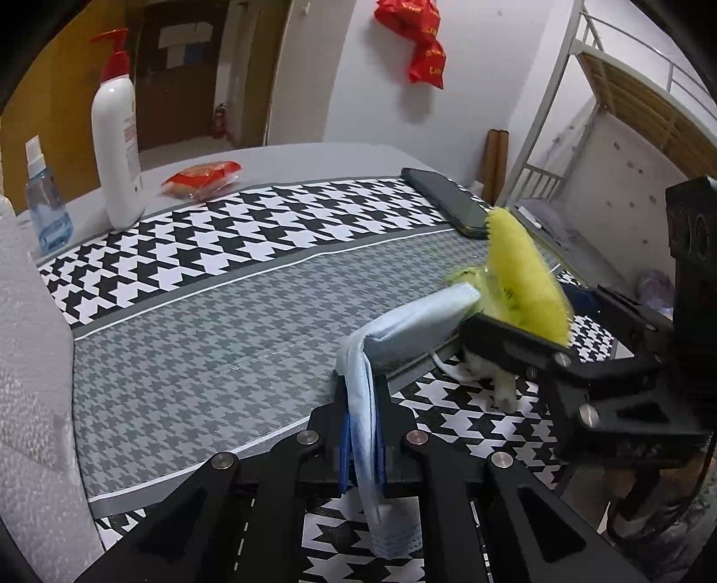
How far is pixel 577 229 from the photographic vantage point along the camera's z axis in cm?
150.6

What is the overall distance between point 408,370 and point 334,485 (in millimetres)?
99

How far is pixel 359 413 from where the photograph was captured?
0.09 m

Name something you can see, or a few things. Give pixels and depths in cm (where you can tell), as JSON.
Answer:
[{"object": "yellow foam net", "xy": [520, 278]}, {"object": "light blue face mask", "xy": [412, 323], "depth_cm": 11.3}]

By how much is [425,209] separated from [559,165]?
2.08 m

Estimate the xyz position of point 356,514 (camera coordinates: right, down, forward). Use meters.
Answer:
(-0.001, 0.089, 0.098)

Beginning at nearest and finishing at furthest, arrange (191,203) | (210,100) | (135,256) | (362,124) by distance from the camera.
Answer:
(135,256) → (191,203) → (362,124) → (210,100)

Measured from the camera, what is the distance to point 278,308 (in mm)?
164

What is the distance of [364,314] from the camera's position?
0.576 ft

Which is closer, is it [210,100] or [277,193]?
[277,193]

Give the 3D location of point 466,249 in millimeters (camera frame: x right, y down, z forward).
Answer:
(110, -64, 265)

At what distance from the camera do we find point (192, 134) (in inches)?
96.00

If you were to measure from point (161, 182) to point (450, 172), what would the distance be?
1.95 metres

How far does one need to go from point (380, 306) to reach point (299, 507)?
14.2cm

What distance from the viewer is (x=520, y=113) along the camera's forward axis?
1508 millimetres

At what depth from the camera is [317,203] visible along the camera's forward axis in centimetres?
26.0

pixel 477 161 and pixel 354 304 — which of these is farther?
pixel 477 161

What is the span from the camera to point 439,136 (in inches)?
56.51
